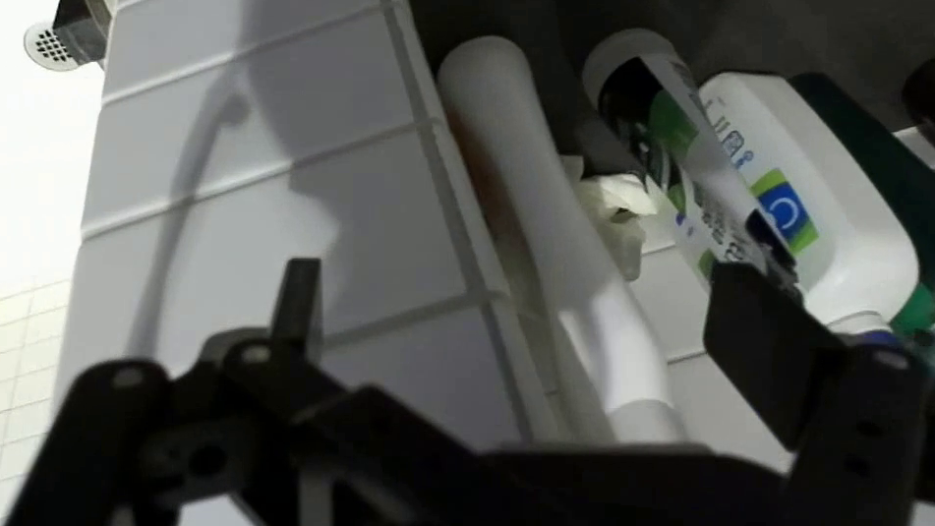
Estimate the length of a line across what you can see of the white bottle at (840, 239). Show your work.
Physical size ~ 14.4 cm
Edges: (755, 74), (887, 329)
Size in the image = sqrt((887 - 755)**2 + (329 - 74)**2) = 287 px
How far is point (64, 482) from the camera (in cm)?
8.7
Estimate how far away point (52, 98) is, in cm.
149.4
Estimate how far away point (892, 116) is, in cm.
45.9
